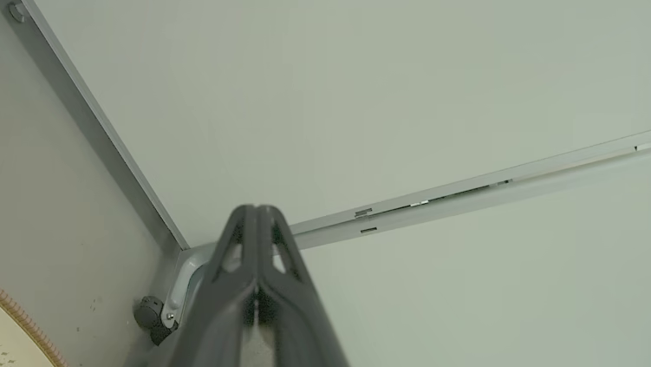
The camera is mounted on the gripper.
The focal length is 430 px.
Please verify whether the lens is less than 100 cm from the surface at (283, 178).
Yes
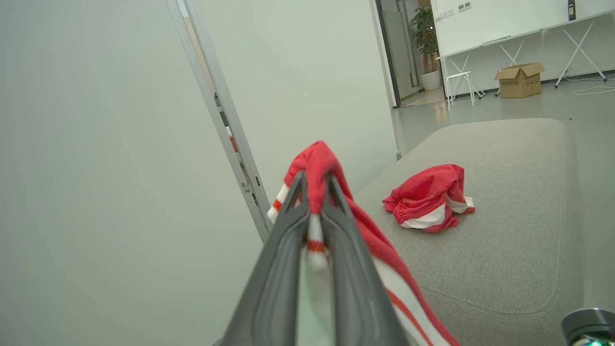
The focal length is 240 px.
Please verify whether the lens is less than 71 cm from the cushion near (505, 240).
Yes
